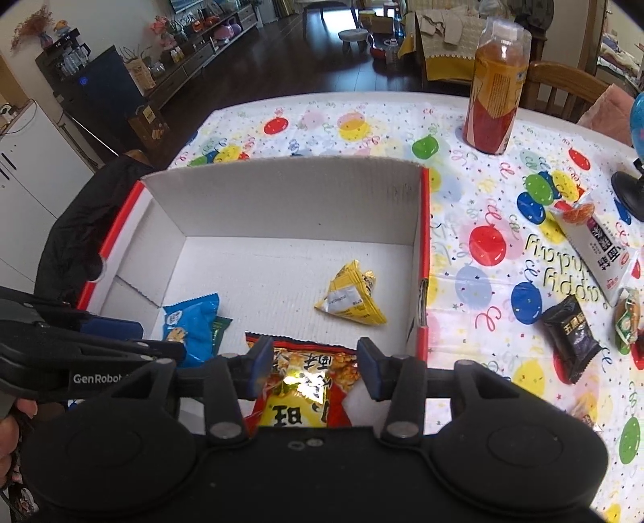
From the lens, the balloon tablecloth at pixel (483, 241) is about 0.279 meters away.
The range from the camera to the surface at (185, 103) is 2.174 meters.
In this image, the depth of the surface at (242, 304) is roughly 0.297 meters.
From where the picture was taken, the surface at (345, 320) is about 0.270 meters away.
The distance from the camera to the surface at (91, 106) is 1.330 meters.
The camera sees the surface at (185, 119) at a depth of 2.005 meters.
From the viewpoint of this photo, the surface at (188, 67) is 2.112 meters away.
